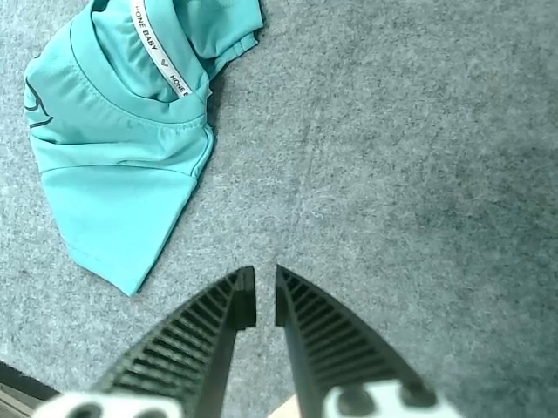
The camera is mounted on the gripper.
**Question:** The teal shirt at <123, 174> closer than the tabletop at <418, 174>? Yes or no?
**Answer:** no

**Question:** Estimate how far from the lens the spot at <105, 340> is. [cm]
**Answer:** 30.6 cm

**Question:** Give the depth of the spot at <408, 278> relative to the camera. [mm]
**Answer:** 241 mm

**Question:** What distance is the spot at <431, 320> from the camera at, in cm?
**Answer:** 23.3 cm

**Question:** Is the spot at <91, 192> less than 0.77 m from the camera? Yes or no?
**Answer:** yes

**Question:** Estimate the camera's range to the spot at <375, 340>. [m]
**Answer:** 0.093 m

